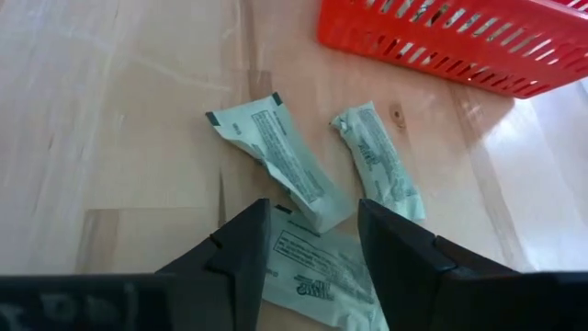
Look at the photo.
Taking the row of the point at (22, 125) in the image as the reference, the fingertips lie below it.
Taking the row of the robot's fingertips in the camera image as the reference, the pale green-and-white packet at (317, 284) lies below it.
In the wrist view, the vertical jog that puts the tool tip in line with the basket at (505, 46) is 58 mm up.
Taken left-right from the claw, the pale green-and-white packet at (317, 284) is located 2 mm to the left.
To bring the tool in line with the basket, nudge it right.
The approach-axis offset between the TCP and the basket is 44 mm.
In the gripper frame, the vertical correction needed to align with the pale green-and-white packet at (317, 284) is 19 mm down.
